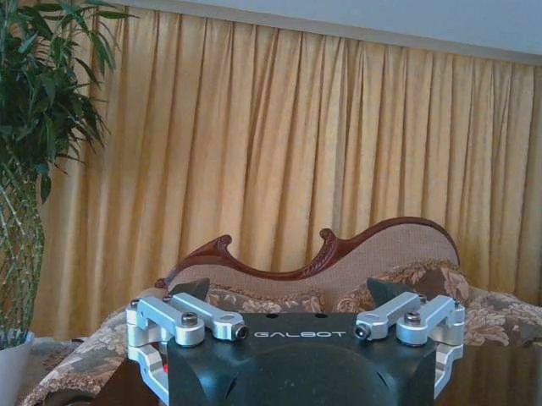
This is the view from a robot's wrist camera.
* **real distance point (183, 96) to point (375, 35):** 143 centimetres
* **real distance point (25, 118) to point (518, 259):** 333 centimetres
* **real distance point (113, 333) to point (278, 189):** 148 centimetres
* **point (518, 259) camera distance:** 259 centimetres
* **point (278, 189) distance from viewpoint:** 236 centimetres
* **point (113, 333) range from camera:** 109 centimetres
